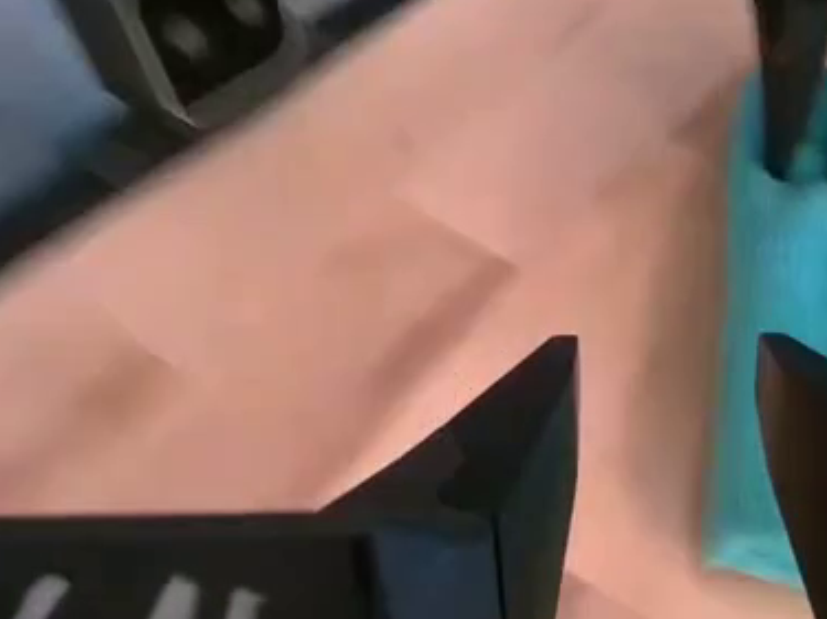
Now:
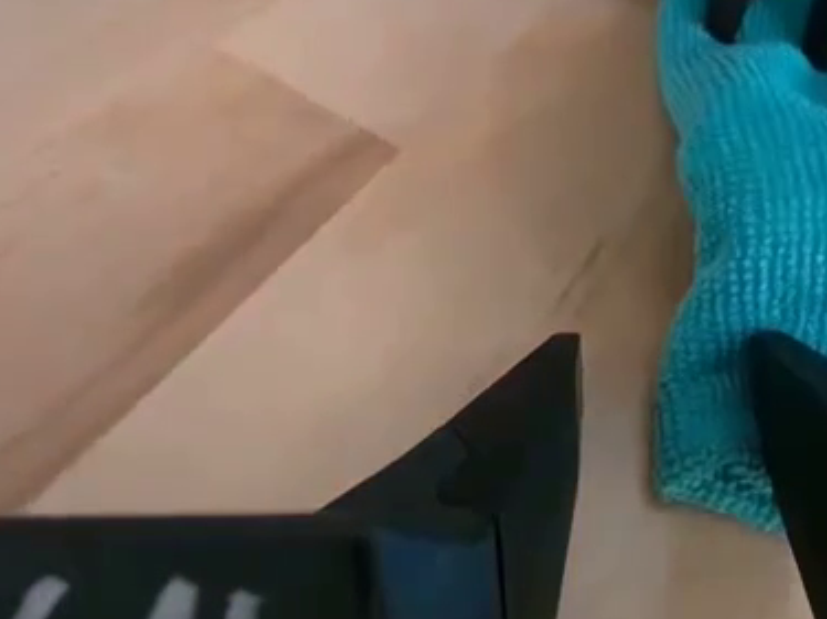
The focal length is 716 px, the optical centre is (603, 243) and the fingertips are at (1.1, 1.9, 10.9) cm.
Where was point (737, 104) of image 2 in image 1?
[773, 222]
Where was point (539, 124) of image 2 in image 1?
[621, 248]
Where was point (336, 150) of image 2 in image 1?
[476, 273]
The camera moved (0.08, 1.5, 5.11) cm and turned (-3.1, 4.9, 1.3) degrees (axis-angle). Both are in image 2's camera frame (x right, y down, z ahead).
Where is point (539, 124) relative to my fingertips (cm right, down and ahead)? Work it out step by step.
Match in image 1: (621, 248)
Lens distortion: small
With the camera's turn undone = (621, 248) rotated by (3.1, -4.9, -1.3) degrees = (559, 209)
Shift in y = 209 − 124 = 85 px
Pixels from centre = 209 − 243 = -34 px
Depth = (focal length × move down − pixels from centre × move ahead) ÷ shift = (716 × 1.5 − (-34) × 5.11) ÷ 85 = (1074 − (-173.74)) ÷ 85 = 1247.74 ÷ 85 = 14.7 cm
Right of the camera = (x − centre x) × depth ÷ focal length = (539 − 603) × 14.7 ÷ 716 = -1.3 cm
Down from the camera = (y − centre y) × depth ÷ focal length = (124 − 243) × 14.7 ÷ 716 = -2.4 cm
Offset = (right, down, depth) − fingertips = (-1.3, -2.4, 14.7) − (1.1, 1.9, 10.9) = (-2.4, -4.3, 3.8) cm
Between the fingers? no
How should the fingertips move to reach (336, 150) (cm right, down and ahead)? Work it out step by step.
Match in image 1: (476, 273)
Lens distortion: small
With the camera's turn undone = (476, 273) rotated by (3.1, -4.9, -1.3) degrees = (412, 238)
Shift in y = 238 − 150 = 88 px
Pixels from centre = 238 − 243 = -5 px
Depth = (focal length × move down − pixels from centre × move ahead) ÷ shift = (716 × 1.5 − (-5) × 5.11) ÷ 88 = (1074 − (-25.55)) ÷ 88 = 1099.55 ÷ 88 = 12.5 cm
Right of the camera = (x − centre x) × depth ÷ focal length = (336 − 603) × 12.5 ÷ 716 = -4.7 cm
Down from the camera = (y − centre y) × depth ÷ focal length = (150 − 243) × 12.5 ÷ 716 = -1.6 cm
Offset = (right, down, depth) − fingertips = (-4.7, -1.6, 12.5) − (1.1, 1.9, 10.9) = (-5.8, -3.5, 1.6) cm
Between the fingers? no
